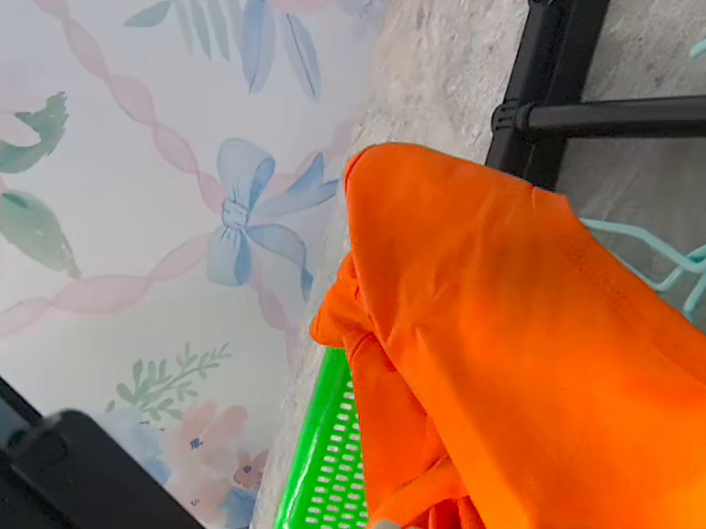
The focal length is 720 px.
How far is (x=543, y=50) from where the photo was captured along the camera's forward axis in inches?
18.08

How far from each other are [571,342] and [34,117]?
59.5 centimetres

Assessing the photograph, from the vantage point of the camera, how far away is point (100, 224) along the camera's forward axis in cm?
74.9

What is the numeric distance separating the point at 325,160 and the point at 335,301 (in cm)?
39.4

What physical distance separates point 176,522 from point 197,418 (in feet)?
2.115

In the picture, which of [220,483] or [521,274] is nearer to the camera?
[521,274]

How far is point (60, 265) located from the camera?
738mm

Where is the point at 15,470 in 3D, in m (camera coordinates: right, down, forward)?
(-0.074, 0.044, 0.166)

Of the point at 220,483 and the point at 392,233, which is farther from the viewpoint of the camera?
the point at 220,483

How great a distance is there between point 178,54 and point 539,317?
574 millimetres

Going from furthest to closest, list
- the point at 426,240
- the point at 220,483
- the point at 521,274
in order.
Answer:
the point at 220,483 > the point at 426,240 > the point at 521,274

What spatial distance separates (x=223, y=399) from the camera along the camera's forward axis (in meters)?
0.816

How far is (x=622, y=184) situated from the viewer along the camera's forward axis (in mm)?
411

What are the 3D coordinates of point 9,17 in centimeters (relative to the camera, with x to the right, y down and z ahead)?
(-28.9, -18.9, 71.0)

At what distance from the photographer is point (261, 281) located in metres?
0.824

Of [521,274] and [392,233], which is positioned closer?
[521,274]

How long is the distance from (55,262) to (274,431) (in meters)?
0.283

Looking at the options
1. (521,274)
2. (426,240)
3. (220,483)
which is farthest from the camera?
(220,483)

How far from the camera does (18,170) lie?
0.718 meters

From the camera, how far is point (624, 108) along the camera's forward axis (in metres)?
0.388

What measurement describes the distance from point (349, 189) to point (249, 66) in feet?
1.377

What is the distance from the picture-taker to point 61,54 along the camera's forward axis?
2.390ft

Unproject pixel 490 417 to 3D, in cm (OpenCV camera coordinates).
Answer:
(5.9, 6.2, 29.9)
